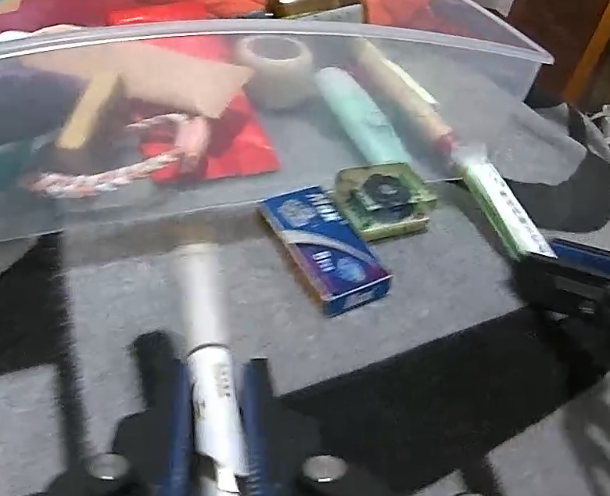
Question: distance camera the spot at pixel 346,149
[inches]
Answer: I'd say 7.0 inches.

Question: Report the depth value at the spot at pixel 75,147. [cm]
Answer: Roughly 12.8 centimeters from the viewpoint.

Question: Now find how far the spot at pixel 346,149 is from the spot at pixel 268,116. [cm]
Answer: roughly 3.9 centimeters

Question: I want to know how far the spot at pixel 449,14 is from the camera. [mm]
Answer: Estimated at 231 millimeters.

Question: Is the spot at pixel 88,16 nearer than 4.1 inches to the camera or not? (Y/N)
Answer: N

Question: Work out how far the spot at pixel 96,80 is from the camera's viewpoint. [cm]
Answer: I'd say 11.4 centimeters.

